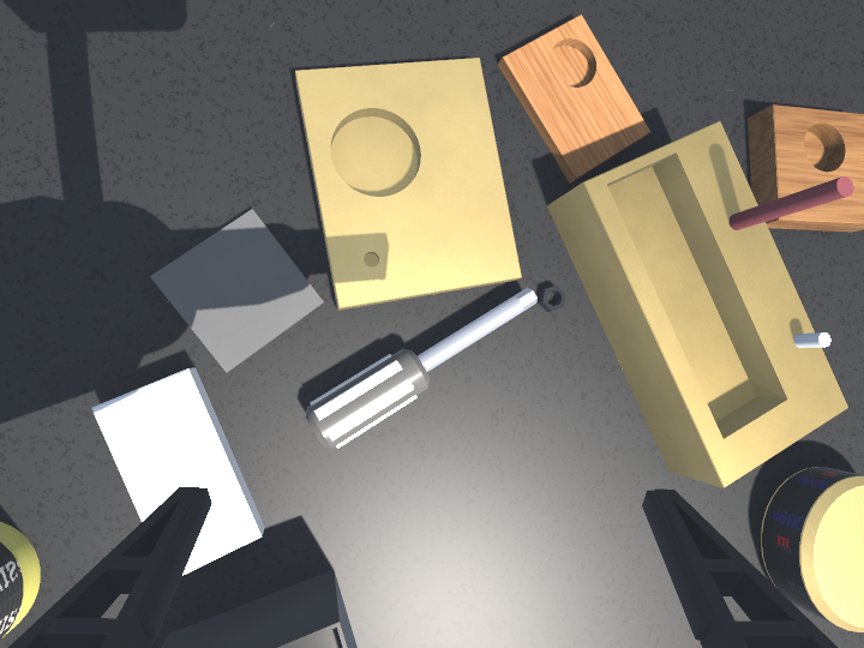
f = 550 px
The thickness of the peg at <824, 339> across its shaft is 0.7 centimetres.
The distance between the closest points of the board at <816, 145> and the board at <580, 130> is 7.5 centimetres.
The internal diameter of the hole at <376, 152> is 4.6 centimetres.
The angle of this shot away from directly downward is 13 degrees.
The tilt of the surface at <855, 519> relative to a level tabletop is 0 degrees.
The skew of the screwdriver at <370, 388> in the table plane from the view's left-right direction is 31 degrees.
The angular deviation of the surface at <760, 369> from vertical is 0 degrees.
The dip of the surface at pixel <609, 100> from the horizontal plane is 0 degrees.
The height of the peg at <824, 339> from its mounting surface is 1.5 centimetres.
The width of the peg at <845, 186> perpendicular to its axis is 0.9 centimetres.
